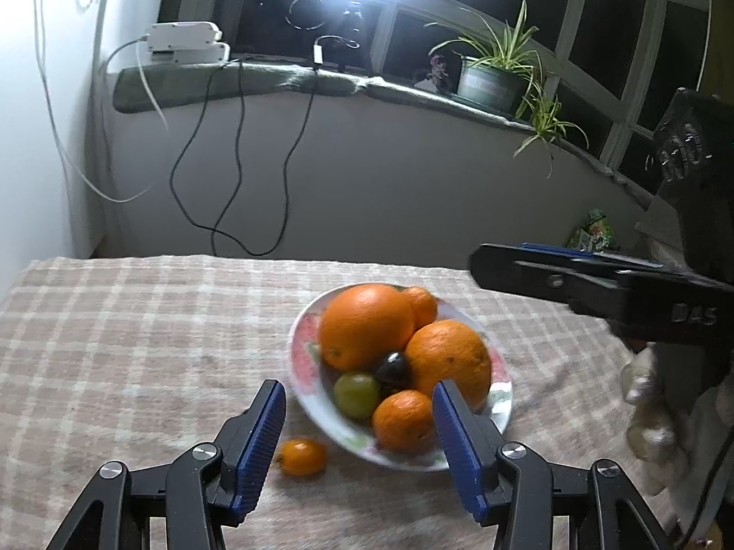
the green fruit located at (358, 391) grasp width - 30 mm.
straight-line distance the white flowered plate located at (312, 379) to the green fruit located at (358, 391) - 36 mm.
